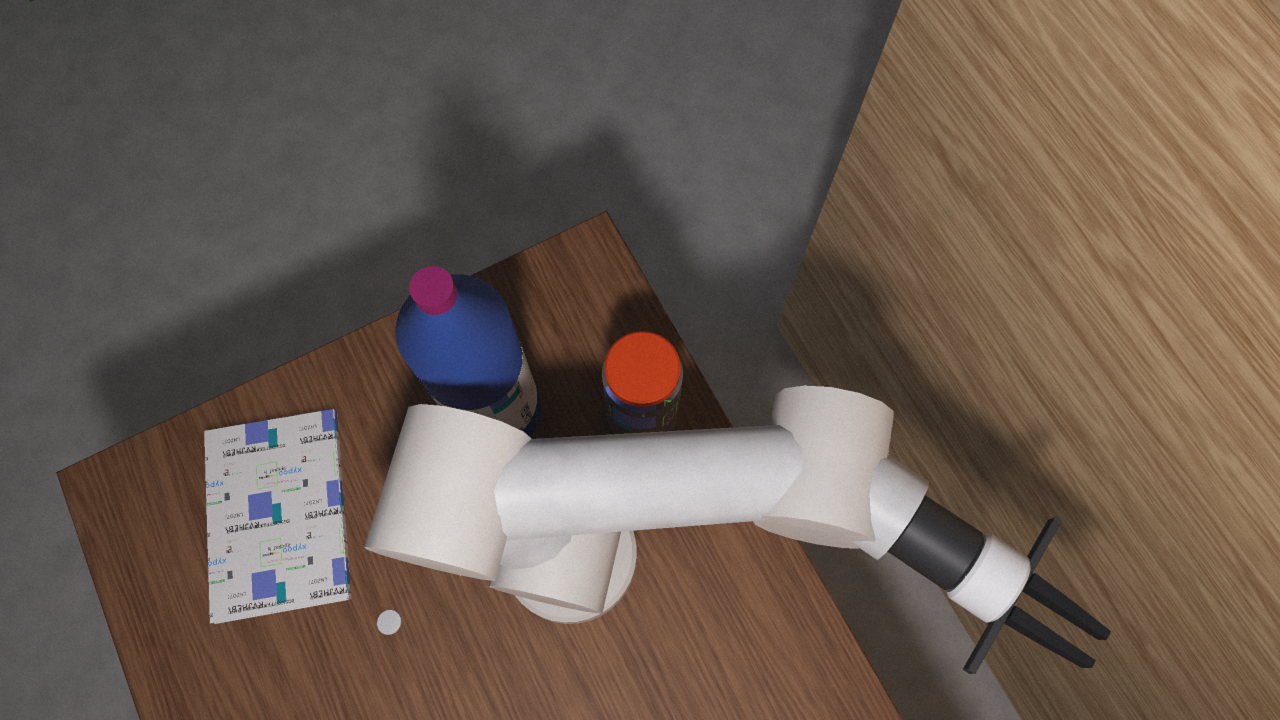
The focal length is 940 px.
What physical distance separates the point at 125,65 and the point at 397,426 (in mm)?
1555

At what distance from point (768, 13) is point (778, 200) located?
18.12 inches

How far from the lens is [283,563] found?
0.877 m

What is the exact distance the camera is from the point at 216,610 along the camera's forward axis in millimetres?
863

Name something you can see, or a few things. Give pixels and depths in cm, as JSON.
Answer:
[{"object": "bottle", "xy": [467, 348], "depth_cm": 68.4}, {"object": "coin", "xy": [389, 622], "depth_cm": 86.8}]

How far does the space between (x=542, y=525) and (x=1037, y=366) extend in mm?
639

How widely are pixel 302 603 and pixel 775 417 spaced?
0.473m

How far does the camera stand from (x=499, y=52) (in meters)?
2.026

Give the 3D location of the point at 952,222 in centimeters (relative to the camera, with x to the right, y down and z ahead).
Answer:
(35.2, -15.5, 105.6)

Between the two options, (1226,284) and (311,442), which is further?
(311,442)

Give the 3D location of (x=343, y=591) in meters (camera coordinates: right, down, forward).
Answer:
(-0.275, 0.214, 0.869)

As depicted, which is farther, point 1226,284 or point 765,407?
point 765,407

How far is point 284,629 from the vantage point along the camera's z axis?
0.868m

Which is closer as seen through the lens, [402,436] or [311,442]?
[402,436]

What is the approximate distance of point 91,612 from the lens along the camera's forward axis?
64.94 inches

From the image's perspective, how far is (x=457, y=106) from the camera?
1.982 meters

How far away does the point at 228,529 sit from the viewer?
0.887 meters

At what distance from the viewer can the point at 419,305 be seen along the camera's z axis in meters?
0.641
